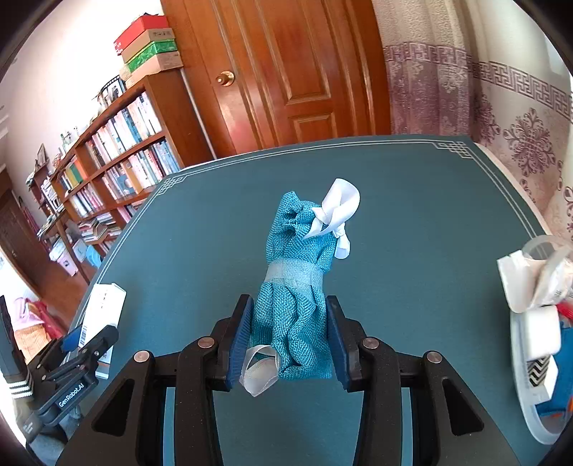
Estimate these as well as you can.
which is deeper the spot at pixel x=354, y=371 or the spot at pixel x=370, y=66 the spot at pixel x=370, y=66
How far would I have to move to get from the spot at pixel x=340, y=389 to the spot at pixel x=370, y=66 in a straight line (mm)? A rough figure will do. 966 mm
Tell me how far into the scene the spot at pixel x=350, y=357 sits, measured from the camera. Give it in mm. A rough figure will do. 68 mm
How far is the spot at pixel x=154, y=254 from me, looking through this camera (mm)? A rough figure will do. 309 mm
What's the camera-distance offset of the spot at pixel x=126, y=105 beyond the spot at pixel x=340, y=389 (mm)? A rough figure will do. 533 mm
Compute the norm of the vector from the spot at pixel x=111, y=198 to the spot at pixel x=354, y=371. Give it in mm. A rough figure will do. 1631 mm
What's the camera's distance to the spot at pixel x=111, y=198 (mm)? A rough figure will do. 1108 mm
